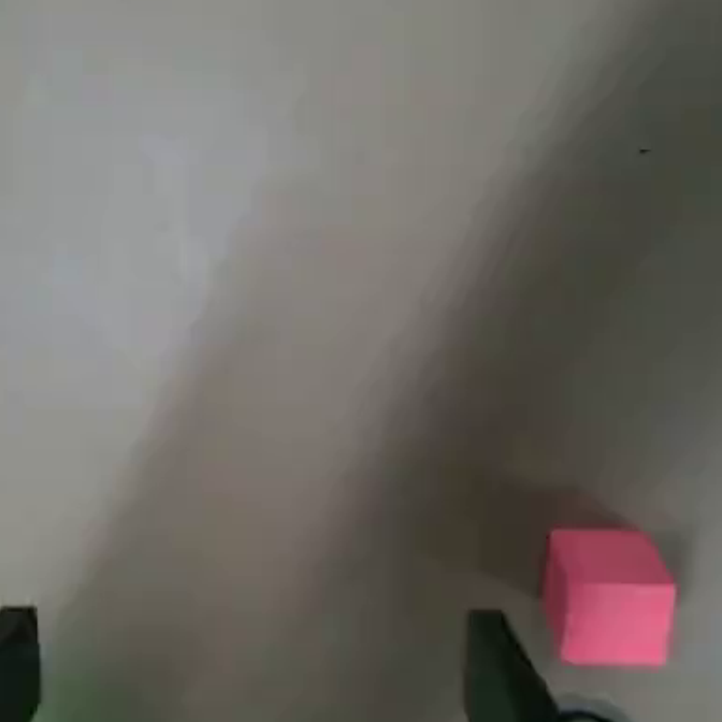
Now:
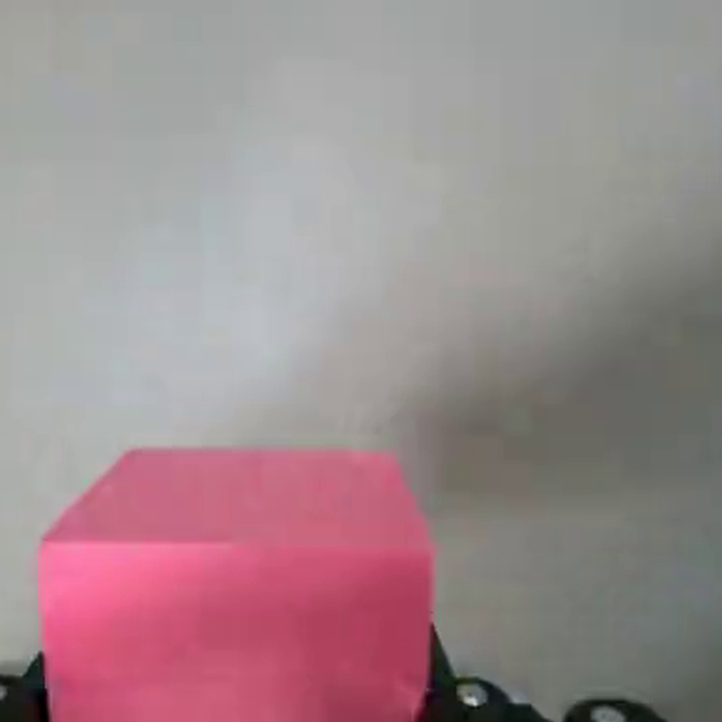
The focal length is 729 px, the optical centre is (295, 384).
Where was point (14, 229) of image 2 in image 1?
[2, 223]
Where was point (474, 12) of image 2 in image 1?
[266, 32]
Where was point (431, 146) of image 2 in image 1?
[259, 119]
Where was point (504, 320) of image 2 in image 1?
[327, 217]
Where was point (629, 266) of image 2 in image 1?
[390, 169]
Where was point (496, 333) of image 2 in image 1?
[325, 225]
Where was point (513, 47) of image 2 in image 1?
[294, 50]
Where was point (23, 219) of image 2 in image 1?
[7, 215]
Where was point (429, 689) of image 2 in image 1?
on the gripper
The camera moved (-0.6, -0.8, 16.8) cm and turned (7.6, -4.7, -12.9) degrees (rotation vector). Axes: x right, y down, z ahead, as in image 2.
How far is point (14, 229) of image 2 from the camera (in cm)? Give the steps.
In image 1: (2, 223)
Lens distortion: small
With the camera's turn undone = (2, 223) rotated by (-7.6, 4.7, 12.9) degrees = (105, 273)
Shift in x = 105 - 14 = 91 px
Pixels from centre = 105 - 295 = -190 px
Depth = (focal length · move right - pixels from centre · move ahead) / shift = (729 · (-0.6) - (-190) · 16.8) / 91 = (-437.4 - (-3192)) / 91 = 2754.6 / 91 = 30.3 cm
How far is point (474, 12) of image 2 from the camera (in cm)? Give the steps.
In image 1: (266, 32)
Lens distortion: small
With the camera's turn undone = (266, 32) rotated by (-7.6, 4.7, 12.9) degrees = (390, 152)
Shift in y = 152 - 12 = 140 px
Pixels from centre = 152 - 384 = -232 px
Depth = (focal length · move down - pixels from centre · move ahead) / shift = (729 · (-0.8) - (-232) · 16.8) / 140 = (-583.2 - (-3897.6)) / 140 = 3314.4 / 140 = 23.7 cm
